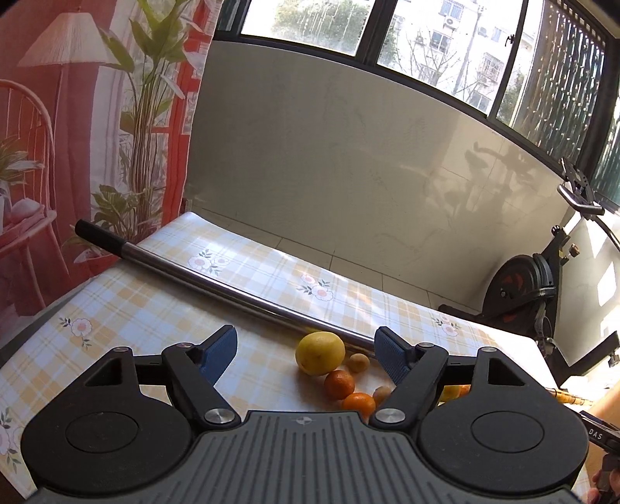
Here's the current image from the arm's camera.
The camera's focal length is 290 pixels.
Compute the depth of the spot at (406,121) in camera coordinates.
Approximately 119.8 cm
Compute the depth of the spot at (224,67) in camera coordinates.
Approximately 122.1 cm
Compute the depth of the spot at (152,258) in camera coordinates.
Approximately 39.9 cm
